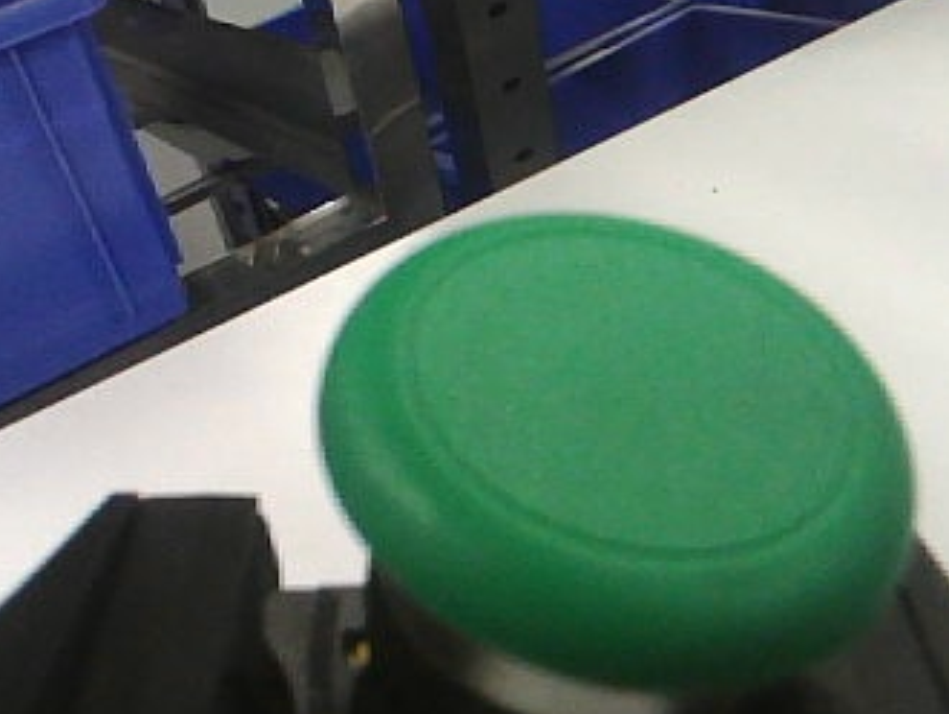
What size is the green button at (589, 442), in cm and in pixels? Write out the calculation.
Actual size ~ 3.7 cm
Edge pixels: (333, 349), (906, 558)
Size in the image = sqrt((906 - 333)**2 + (558 - 349)**2) = 610 px
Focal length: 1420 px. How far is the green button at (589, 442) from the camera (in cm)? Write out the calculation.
Depth = focal length * actual size / size in the image = 1420 * 3.7 / 610 = 8.6 cm
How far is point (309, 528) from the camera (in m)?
0.50
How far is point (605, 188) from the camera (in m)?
0.64
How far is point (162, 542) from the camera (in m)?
0.10
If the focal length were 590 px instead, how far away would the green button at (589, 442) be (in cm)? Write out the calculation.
Depth = focal length * actual size / size in the image = 590 * 3.7 / 610 = 3.6 cm
